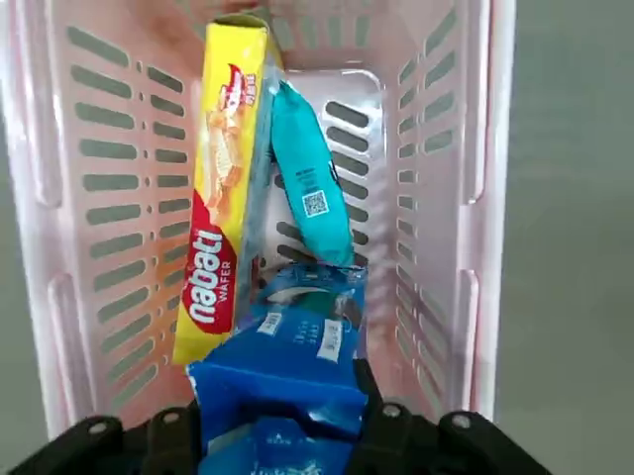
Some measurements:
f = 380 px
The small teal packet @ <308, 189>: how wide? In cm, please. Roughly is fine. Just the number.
4

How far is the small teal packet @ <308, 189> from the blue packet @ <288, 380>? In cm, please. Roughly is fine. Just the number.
15

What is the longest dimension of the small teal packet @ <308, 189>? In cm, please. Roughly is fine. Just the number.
12

